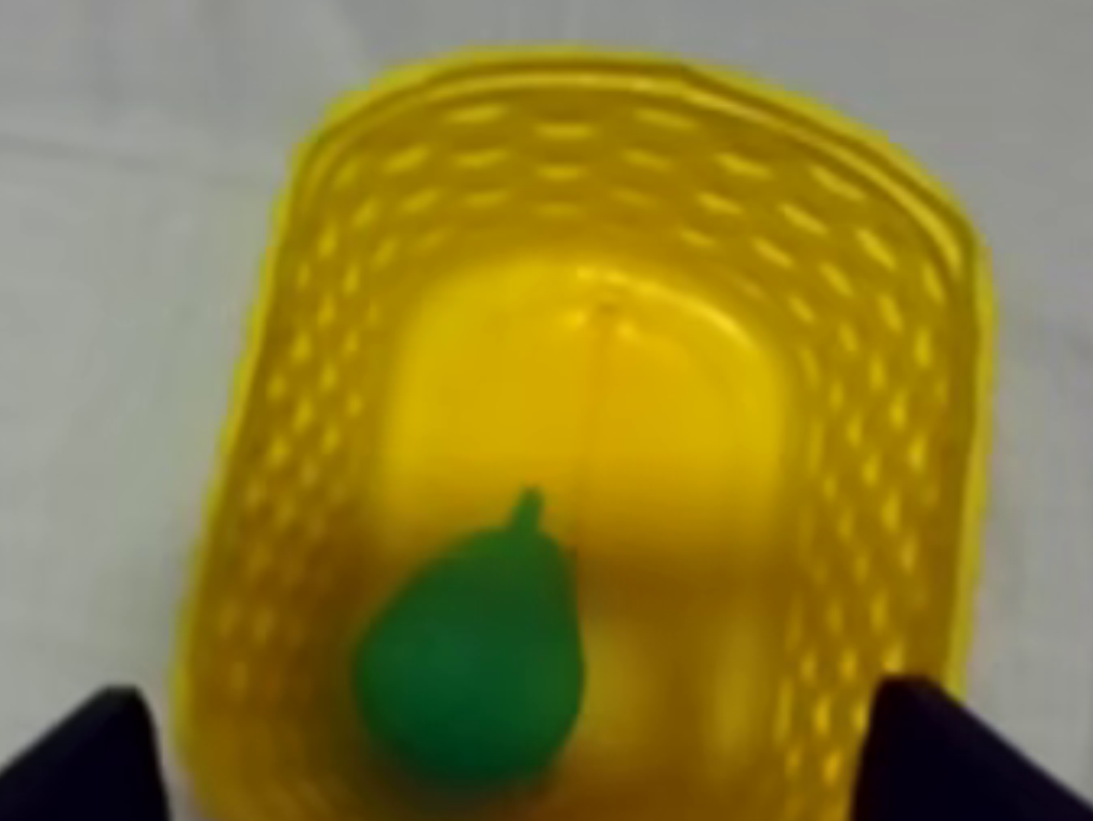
Q1. How wide should I open the fingers to get around the pear @ [475, 660]? Answer in millimeters. Roughly is fine.
A1. About 66mm.

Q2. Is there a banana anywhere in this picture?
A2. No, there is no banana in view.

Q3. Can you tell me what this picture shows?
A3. A green pear-shaped object sits inside a yellow basket with patterned sides on a pale surface, with two dark gripper tips at the bottom corners.

